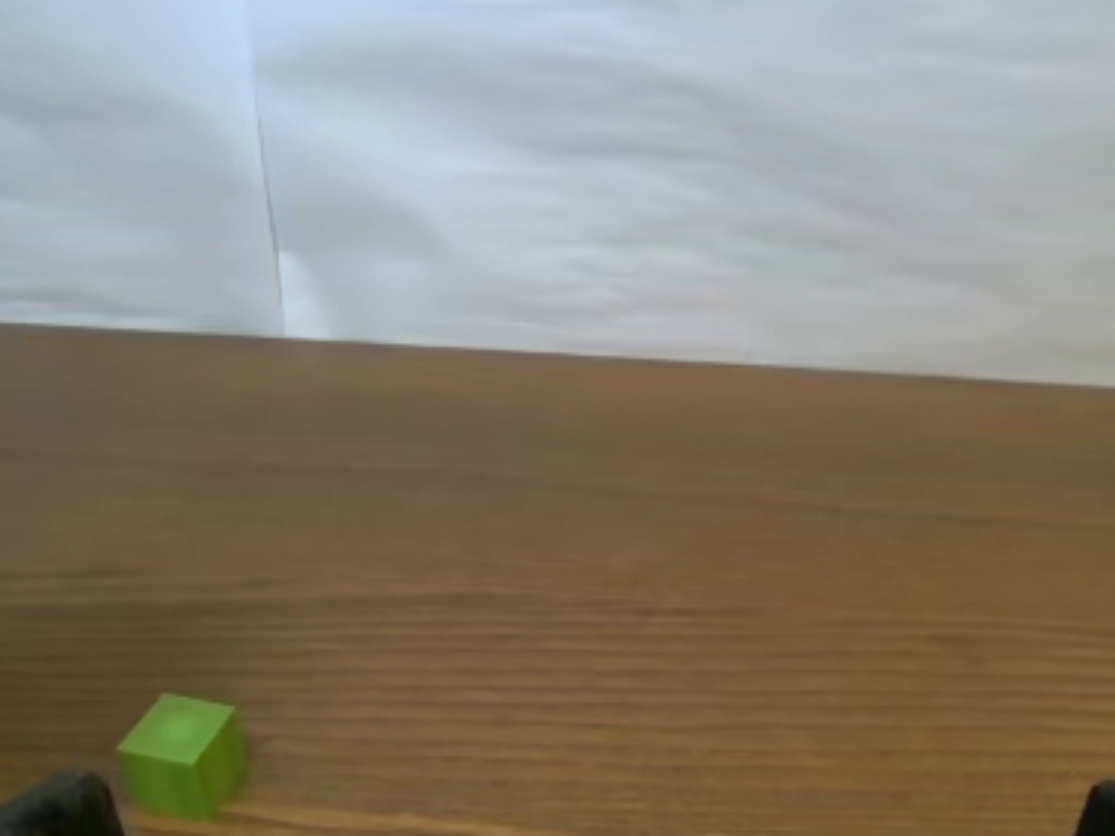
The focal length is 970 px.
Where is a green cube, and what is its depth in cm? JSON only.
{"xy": [185, 748], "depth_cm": 29.9}
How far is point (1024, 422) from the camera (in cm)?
58.0
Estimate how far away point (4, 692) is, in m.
0.352
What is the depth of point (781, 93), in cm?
54.0
